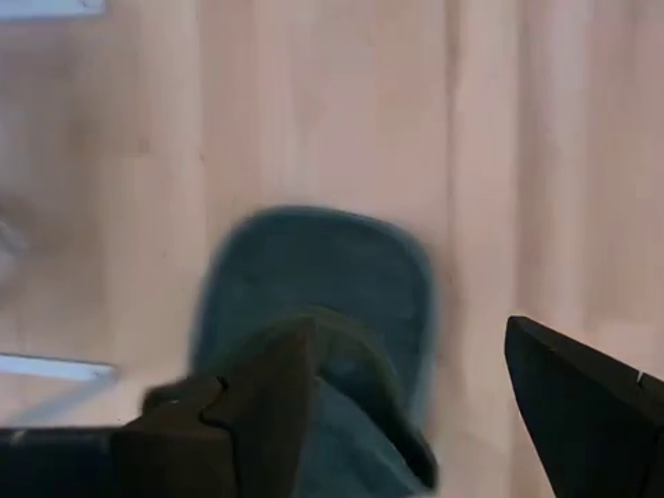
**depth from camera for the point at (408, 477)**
30.6 centimeters

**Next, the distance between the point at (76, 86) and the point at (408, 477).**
39.9 centimeters

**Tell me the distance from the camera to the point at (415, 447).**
30.4 centimeters

